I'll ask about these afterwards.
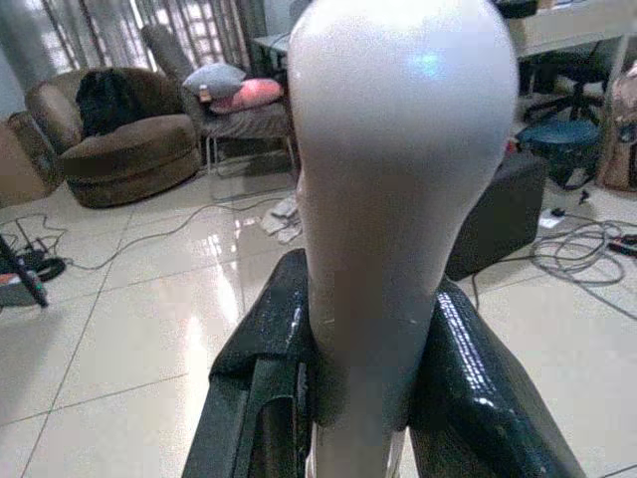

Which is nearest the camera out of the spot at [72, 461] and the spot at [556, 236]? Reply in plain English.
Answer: Closer: the spot at [72, 461]
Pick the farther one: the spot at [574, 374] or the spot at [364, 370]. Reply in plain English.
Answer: The spot at [574, 374] is the farther one.
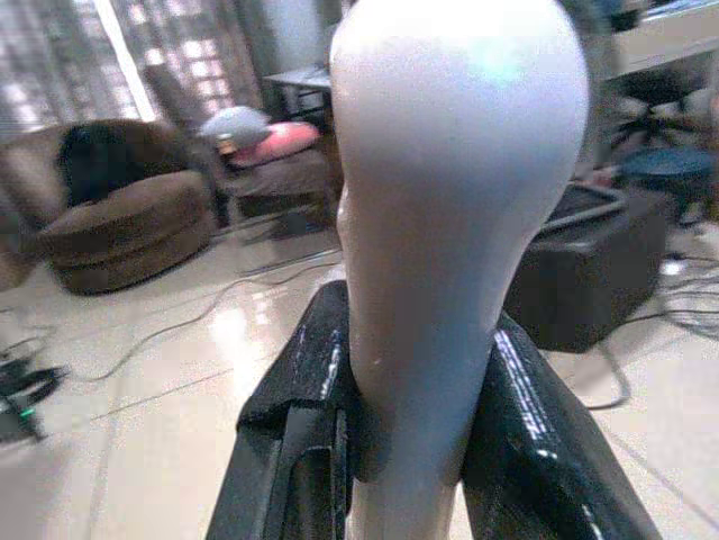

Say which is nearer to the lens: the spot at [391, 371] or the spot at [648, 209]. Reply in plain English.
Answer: The spot at [391, 371] is in front.
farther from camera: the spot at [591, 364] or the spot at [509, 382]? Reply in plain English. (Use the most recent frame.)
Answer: The spot at [591, 364] is further.
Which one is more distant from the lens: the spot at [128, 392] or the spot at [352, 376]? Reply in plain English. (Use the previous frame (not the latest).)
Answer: The spot at [128, 392] is the more distant one.
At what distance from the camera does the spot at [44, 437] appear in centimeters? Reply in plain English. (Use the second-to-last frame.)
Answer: Looks like 95.5 cm.
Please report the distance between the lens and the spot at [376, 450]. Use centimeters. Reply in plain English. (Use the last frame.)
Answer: 7.1 cm or so.
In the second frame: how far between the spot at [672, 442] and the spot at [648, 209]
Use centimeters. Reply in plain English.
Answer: They're about 50.9 cm apart.
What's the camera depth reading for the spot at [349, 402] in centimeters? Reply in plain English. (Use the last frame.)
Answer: The depth is 6.4 cm.
